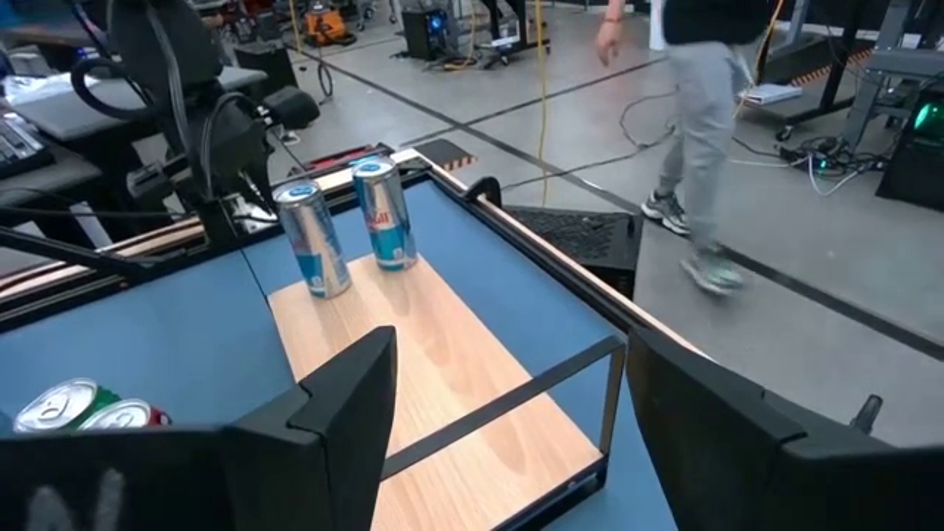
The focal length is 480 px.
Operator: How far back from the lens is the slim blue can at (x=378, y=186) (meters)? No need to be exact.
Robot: 0.54 m
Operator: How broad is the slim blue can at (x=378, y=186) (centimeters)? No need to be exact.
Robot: 5 cm
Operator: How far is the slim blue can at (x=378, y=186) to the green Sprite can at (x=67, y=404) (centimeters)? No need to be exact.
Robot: 34 cm
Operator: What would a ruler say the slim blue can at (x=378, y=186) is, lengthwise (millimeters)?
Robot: 138 mm
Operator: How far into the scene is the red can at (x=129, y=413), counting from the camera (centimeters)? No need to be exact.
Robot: 36 cm
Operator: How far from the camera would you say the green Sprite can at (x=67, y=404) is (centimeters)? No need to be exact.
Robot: 38 cm
